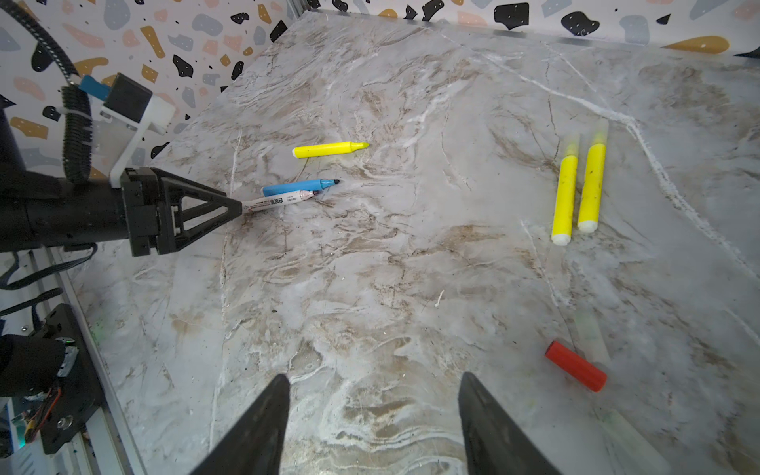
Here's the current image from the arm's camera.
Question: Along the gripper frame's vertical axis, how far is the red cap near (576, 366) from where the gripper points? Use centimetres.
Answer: It's 9.2 centimetres down.

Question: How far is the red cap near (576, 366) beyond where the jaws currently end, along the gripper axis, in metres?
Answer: Around 0.079 metres to go.

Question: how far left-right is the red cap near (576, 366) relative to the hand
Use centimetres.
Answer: 16.0 centimetres right or so.

